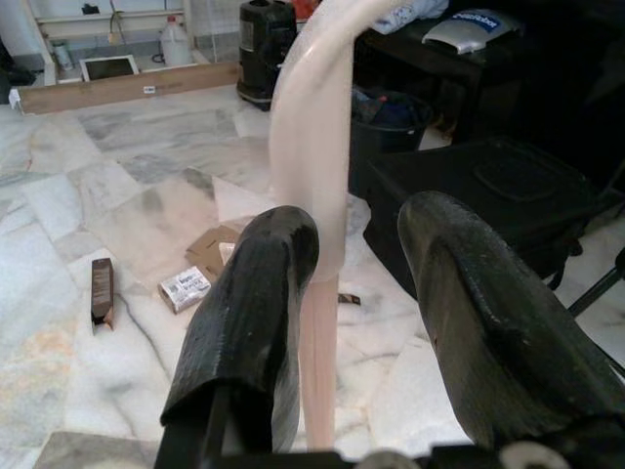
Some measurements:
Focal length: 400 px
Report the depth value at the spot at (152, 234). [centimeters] Approximately 112.2 centimeters
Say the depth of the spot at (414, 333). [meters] Approximately 0.892 meters
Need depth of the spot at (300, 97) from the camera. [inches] Approximately 3.5 inches
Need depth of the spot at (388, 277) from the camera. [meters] Approximately 1.017 meters
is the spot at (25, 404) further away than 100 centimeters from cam Nope
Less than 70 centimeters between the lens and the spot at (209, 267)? Nope
